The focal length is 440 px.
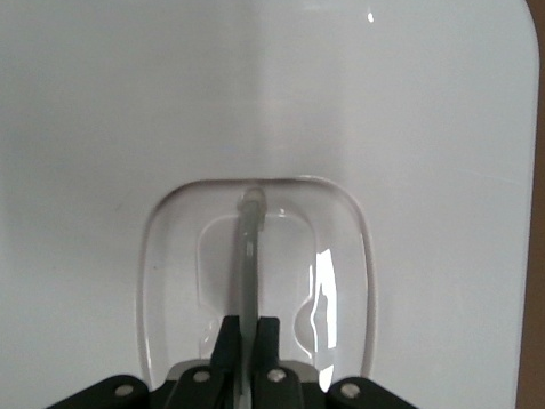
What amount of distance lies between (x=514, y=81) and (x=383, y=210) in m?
0.073

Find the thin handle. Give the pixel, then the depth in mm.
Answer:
(248,243), 172 mm

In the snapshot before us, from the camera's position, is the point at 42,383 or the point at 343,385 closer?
the point at 343,385

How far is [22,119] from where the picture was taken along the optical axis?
169mm

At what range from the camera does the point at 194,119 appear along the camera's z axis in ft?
0.561

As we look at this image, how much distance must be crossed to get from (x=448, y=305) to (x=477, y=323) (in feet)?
0.053

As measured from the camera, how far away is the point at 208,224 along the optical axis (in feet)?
0.606

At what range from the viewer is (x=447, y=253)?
186mm

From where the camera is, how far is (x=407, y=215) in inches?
7.19

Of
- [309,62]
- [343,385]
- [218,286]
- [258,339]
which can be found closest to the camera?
[343,385]

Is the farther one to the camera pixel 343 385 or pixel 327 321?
pixel 327 321

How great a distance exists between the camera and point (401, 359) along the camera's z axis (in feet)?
0.643

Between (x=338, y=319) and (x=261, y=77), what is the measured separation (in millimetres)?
108

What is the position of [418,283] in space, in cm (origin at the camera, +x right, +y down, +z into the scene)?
(6.2, 3.4, 18.9)

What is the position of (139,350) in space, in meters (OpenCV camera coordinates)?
(-0.057, 0.062, 0.191)

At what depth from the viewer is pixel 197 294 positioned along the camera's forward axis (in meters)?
0.191

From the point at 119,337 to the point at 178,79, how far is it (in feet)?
0.361

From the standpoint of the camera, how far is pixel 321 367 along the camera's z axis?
200 mm
